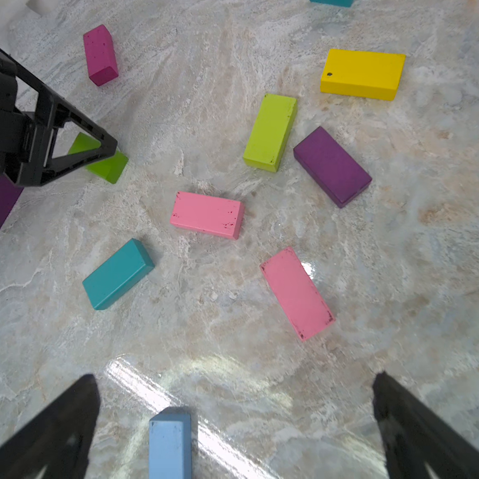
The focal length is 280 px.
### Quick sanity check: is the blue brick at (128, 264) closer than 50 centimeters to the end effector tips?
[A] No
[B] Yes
B

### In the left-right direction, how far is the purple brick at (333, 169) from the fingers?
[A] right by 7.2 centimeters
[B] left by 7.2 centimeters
A

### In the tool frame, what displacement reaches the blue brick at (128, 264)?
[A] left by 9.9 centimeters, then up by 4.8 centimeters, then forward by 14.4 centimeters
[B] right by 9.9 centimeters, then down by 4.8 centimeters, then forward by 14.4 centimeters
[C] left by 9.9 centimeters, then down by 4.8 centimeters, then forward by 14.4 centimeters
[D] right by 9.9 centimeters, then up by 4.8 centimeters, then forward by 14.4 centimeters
C

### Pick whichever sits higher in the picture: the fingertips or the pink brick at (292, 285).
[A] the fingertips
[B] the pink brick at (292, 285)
B

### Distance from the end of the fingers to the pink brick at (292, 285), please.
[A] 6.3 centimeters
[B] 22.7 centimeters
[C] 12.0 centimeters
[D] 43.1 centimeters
C

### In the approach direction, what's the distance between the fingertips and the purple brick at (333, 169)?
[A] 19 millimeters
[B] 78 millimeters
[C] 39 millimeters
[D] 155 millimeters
D

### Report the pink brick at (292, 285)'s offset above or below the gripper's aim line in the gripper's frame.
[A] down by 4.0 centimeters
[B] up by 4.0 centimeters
A

